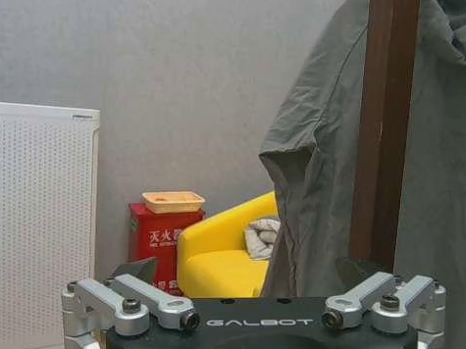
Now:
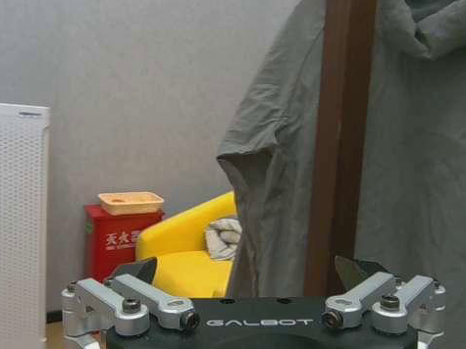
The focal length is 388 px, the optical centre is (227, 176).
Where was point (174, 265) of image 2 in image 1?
[213, 263]
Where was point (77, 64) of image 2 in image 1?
[123, 68]
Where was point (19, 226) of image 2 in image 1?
[71, 223]
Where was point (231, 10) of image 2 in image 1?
[271, 12]
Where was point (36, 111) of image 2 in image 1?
[88, 113]
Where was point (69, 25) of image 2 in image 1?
[116, 32]
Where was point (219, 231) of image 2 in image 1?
[258, 231]
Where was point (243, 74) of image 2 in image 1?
[283, 76]
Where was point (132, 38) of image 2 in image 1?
[176, 42]
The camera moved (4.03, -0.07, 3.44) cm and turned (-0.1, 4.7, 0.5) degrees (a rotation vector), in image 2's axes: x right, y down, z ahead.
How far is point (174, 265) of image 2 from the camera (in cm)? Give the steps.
Match in image 1: (213, 263)
Lens distortion: small
With the camera's turn undone = (213, 263) rotated by (0.1, -4.7, -0.5) degrees = (182, 263)
Disparity in x = 182 − 174 = 8 px, too small to triangulate
Estimated depth ≈ 180.9 cm
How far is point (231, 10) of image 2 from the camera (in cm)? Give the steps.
Match in image 1: (271, 12)
Lens distortion: small
With the camera's turn undone = (271, 12) rotated by (0.1, -4.7, -0.5) degrees = (238, 12)
Disparity in x = 238 − 231 = 7 px, too small to triangulate
Estimated depth ≈ 222.5 cm
